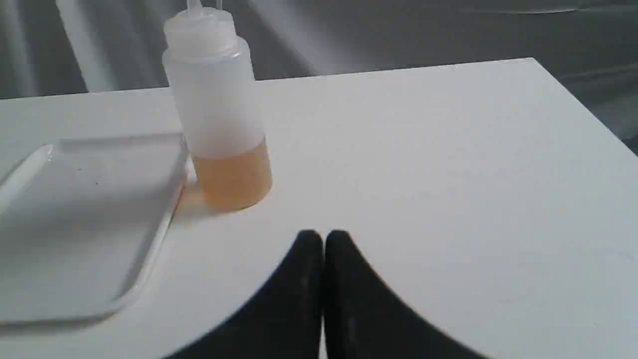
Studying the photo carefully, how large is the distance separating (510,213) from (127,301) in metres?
0.32

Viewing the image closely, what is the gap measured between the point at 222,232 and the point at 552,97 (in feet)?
1.46

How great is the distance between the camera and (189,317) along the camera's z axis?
0.32m

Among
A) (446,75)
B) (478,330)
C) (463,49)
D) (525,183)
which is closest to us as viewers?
(478,330)

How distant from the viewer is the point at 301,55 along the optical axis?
95.4 cm

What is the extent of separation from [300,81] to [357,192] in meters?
0.29

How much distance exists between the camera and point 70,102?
0.64m

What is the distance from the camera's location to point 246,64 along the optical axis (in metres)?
0.37

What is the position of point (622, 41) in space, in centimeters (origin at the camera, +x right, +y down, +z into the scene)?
(66.3, -27.8, 97.7)

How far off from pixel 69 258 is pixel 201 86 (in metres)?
0.18

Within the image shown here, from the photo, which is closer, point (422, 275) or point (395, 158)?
point (422, 275)

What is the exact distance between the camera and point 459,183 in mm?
436

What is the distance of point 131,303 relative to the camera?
331mm

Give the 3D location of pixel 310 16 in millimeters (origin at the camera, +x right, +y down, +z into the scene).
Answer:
(-19, -310, 911)

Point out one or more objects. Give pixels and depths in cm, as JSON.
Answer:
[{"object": "bottle", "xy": [219, 109], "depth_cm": 36.1}, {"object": "tray", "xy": [30, 164], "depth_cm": 49.7}]

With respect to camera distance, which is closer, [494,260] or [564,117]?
[494,260]

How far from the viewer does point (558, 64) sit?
39.35 inches

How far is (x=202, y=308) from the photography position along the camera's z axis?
32.5 centimetres
